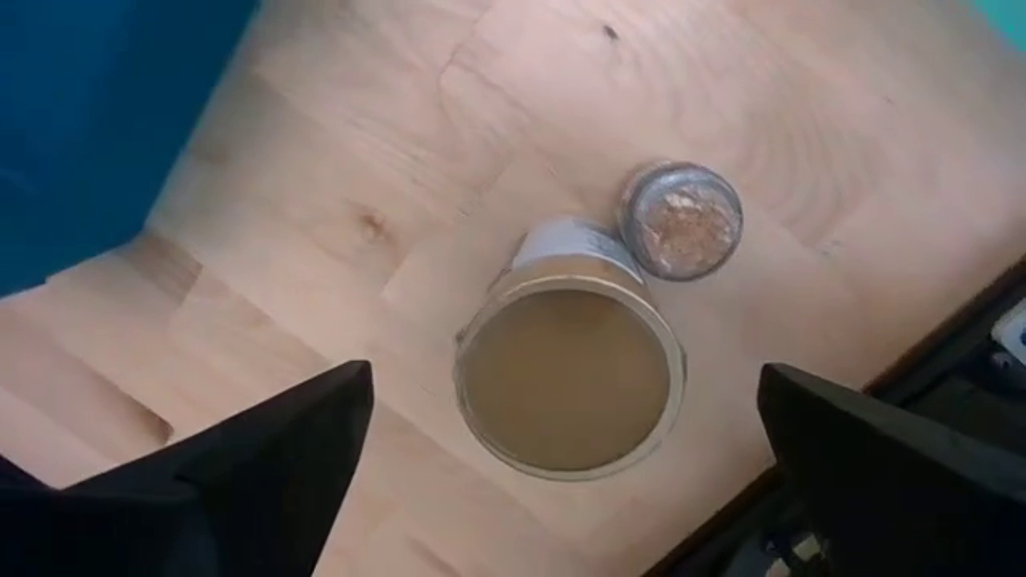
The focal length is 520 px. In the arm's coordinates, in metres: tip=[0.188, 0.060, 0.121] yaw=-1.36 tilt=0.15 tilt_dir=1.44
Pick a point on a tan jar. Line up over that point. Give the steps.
Tan jar: at (569, 377)
Spot straight below the gripper: (572, 333)
Gap right in the image ≈ 0.000 m
Gap up in the image ≈ -0.012 m
Image right, in the arm's axes = (cos(yaw), sin(yaw)) = (cos(-1.36), sin(-1.36)) = (0.209, -0.978)
Image up, in the arm's axes = (-sin(yaw), cos(yaw)) = (0.978, 0.209)
Move = gap right × image right + gap up × image up = 0.000 × (0.209, -0.978) + (-0.012) × (0.978, 0.209) = (-0.012, -0.003) m
Goal = tip + move = (0.188, 0.060) + (-0.012, -0.003) = (0.176, 0.057) m
Length of the move = √((-0.012)² + (-0.003)²) = 0.012 m
Lined up already (within 0.02 m)? 0.012 < 0.02, so yes
